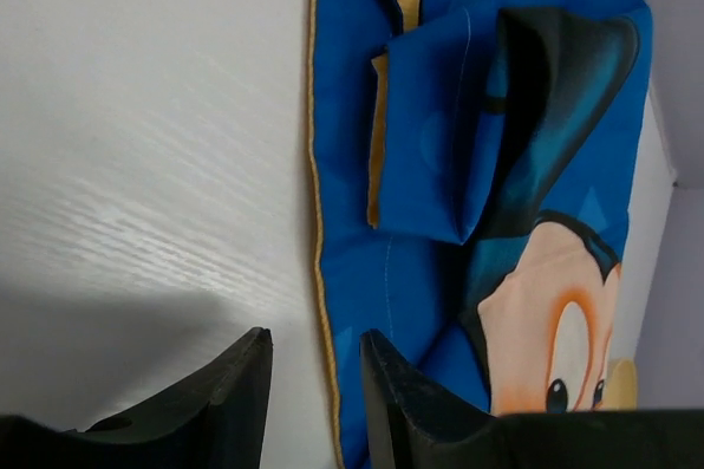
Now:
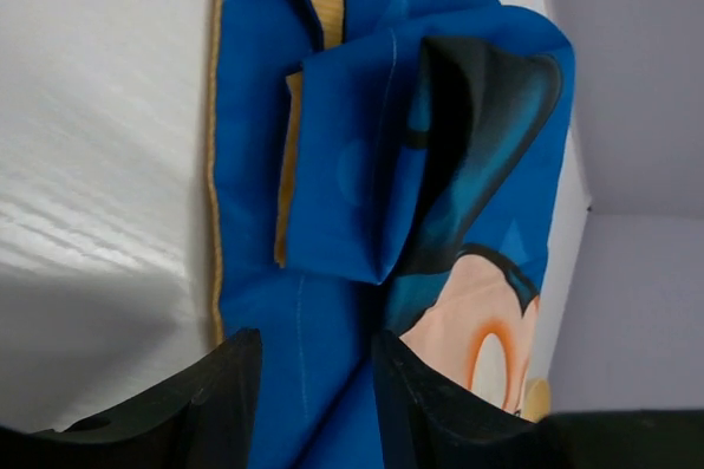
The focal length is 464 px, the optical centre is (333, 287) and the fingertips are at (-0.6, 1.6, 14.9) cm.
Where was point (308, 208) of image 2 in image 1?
[396, 175]
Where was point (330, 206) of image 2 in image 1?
[414, 173]
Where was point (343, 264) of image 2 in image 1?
[428, 225]
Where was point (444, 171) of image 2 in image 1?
[523, 133]
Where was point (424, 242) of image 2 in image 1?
[505, 204]
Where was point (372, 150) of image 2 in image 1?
[451, 122]
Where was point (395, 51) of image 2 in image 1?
[469, 28]
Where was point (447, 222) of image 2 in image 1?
[526, 183]
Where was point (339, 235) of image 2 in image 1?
[423, 199]
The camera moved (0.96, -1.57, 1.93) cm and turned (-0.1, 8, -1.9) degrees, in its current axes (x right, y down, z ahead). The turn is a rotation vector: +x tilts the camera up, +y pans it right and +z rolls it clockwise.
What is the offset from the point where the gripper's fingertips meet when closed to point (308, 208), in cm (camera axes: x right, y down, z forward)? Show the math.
In image 1: (396, 175)
Lens distortion: small
With the camera's turn undone = (396, 175) rotated by (0.1, -8, 1.9) degrees = (335, 176)
Disparity in y = 176 - 208 = -32 px
Pixels from centre = 176 - 287 = -111 px
Depth = (focal length * move down - pixels from centre * move ahead) / disparity = (464 * (-1.57) - (-111) * 1.93) / (-32) = (-728.48 - (-214.23)) / (-32) = -514.25 / (-32) = 16.1 cm
Right of the camera = (x - centre x) * depth / focal length = (308 - 333) * 16.1 / 464 = -0.9 cm
Down from the camera = (y - centre y) * depth / focal length = (208 - 287) * 16.1 / 464 = -2.7 cm
Offset = (right, down, depth) - fingertips = (-0.9, -2.7, 16.1) - (-0.6, 1.6, 14.9) = (-0.3, -4.3, 1.2) cm
If I closed now, would that point be between the fingertips? no
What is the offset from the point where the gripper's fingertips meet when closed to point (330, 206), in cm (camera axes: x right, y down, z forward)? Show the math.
In image 1: (414, 173)
Lens distortion: small
With the camera's turn undone = (414, 173) rotated by (0.1, -8, 1.9) degrees = (352, 175)
Disparity in y = 175 - 206 = -31 px
Pixels from centre = 175 - 287 = -112 px
Depth = (focal length * move down - pixels from centre * move ahead) / disparity = (464 * (-1.57) - (-112) * 1.93) / (-31) = (-728.48 - (-216.16)) / (-31) = -512.32 / (-31) = 16.5 cm
Right of the camera = (x - centre x) * depth / focal length = (330 - 333) * 16.5 / 464 = -0.1 cm
Down from the camera = (y - centre y) * depth / focal length = (206 - 287) * 16.5 / 464 = -2.9 cm
Offset = (right, down, depth) - fingertips = (-0.1, -2.9, 16.5) - (-0.6, 1.6, 14.9) = (0.5, -4.5, 1.6) cm
If I closed now, would that point be between the fingertips? no
